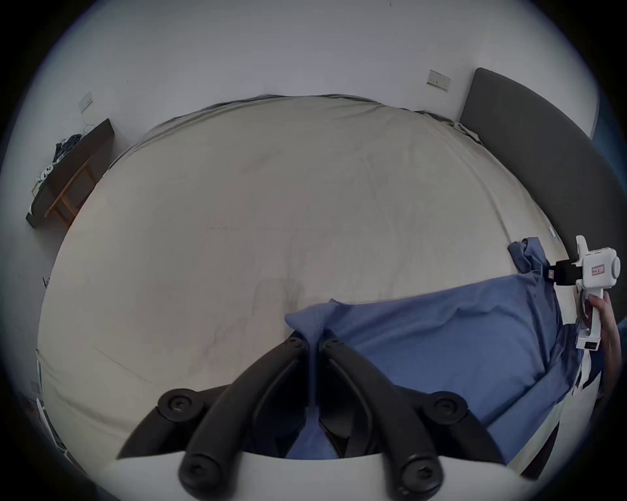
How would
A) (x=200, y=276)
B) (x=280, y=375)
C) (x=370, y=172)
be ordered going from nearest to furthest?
(x=280, y=375)
(x=200, y=276)
(x=370, y=172)

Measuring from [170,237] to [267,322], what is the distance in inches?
8.06

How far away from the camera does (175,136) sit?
1.596 feet

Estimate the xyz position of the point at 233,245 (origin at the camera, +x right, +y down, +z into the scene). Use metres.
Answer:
(-0.104, -0.008, 0.227)

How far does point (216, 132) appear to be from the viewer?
459mm

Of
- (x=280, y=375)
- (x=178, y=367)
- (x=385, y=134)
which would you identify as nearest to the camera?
(x=280, y=375)

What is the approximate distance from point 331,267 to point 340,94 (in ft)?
3.272

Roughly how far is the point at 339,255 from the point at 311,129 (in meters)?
0.410

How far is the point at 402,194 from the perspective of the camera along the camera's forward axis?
0.982ft

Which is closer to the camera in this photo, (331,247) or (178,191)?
(331,247)

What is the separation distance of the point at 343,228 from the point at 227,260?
0.515ft

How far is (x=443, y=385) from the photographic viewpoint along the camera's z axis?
0.129m

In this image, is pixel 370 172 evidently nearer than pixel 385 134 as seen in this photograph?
Yes

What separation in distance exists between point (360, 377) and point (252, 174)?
34.5cm

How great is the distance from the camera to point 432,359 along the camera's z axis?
0.148 m

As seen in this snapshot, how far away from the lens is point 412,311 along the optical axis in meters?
0.175

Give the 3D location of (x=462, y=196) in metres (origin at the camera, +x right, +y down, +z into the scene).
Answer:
(0.336, -0.123, 0.320)

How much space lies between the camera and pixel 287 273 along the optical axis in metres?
0.209

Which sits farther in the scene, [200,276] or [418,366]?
[200,276]

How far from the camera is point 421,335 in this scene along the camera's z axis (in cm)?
16.2

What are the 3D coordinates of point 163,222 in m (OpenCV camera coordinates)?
(-0.258, -0.049, 0.248)

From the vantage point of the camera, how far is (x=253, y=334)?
0.555 feet

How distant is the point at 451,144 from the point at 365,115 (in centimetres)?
35.5
